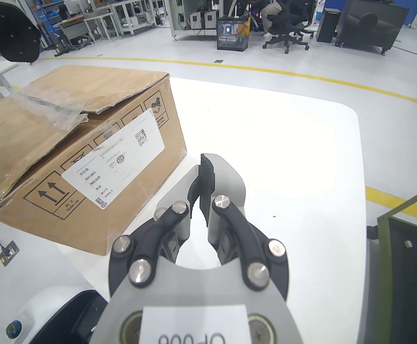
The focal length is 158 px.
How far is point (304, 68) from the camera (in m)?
1.88
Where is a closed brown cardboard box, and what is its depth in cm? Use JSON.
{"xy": [75, 143], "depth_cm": 14.9}
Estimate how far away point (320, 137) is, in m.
0.33
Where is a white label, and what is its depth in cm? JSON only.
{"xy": [114, 163], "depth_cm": 19.3}
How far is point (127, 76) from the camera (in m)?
0.22
